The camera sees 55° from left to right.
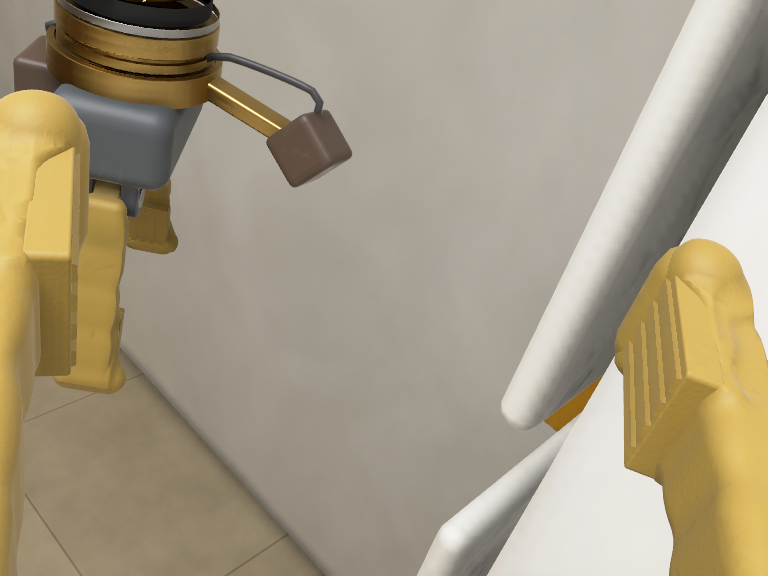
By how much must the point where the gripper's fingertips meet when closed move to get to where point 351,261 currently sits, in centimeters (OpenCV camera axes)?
(-5.5, -3.5, 112.0)

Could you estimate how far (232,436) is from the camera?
1.715 meters

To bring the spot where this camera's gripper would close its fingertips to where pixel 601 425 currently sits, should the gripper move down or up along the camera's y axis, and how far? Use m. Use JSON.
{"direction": "down", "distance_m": 0.055}

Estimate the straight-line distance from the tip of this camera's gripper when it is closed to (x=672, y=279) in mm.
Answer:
53

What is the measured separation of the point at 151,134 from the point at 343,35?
2.946ft

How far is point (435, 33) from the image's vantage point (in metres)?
1.004

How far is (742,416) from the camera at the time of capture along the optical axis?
103 mm

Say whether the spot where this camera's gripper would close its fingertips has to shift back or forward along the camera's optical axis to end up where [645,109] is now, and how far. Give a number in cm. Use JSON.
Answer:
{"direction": "forward", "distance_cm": 11.0}

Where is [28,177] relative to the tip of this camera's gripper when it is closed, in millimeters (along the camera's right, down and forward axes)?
(-49, -6, -33)

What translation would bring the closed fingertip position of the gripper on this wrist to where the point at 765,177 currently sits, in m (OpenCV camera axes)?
(0.098, -0.018, 0.052)

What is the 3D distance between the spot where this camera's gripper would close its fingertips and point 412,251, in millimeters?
1018

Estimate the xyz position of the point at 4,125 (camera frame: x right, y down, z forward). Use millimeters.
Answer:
(-56, -24, 108)

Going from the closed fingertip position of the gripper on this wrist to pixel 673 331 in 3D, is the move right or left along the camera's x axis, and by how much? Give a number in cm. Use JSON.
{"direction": "right", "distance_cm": 4.7}

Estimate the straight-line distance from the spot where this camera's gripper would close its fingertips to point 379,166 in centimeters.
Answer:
102.7

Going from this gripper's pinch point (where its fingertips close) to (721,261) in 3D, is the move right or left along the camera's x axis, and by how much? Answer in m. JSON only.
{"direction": "right", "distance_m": 0.059}

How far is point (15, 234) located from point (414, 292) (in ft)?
3.559

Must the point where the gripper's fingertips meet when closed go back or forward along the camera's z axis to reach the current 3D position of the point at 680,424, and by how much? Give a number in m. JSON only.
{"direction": "back", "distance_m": 0.025}

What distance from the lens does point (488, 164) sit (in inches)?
39.62

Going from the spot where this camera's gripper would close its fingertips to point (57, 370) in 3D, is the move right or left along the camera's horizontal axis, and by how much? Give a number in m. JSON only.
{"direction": "left", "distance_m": 0.045}

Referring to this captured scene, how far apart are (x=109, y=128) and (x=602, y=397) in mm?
206
